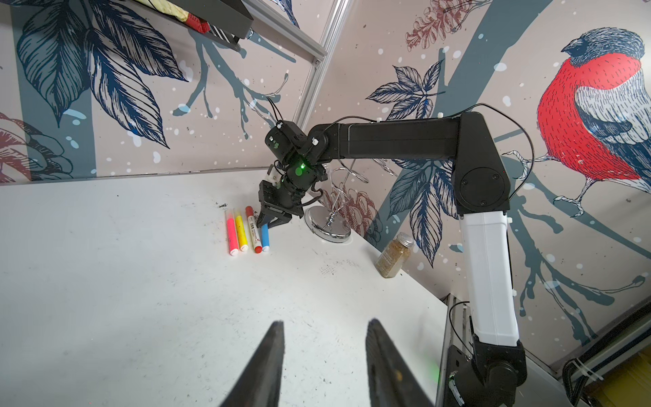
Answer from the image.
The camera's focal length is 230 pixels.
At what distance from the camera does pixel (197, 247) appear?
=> 43 cm.
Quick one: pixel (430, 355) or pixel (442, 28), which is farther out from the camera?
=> Pixel (442, 28).
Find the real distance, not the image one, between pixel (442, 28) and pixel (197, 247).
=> 76 cm.
